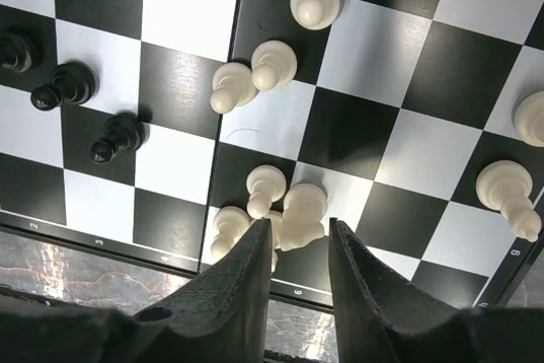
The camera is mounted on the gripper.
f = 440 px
Quick check: is the black pawn near <123, 138> narrow enough for fingers that open to 30 millimeters? Return a boolean.
true
Direction in the image for moving the black pawn near <123, 138> to the board near <153, 6>? Answer up or down.
up
If the white pawn near <504, 183> stays put, which way does the board near <153, 6> go to reach it, right or left?
right
Which way across the photo must the white pawn near <504, 183> be dragged so that it reaches the black pawn near <123, 138>? Answer right or left.
left
Should the board near <153, 6> go down or up in the frame in order to reach the white pawn near <504, 183>?
down
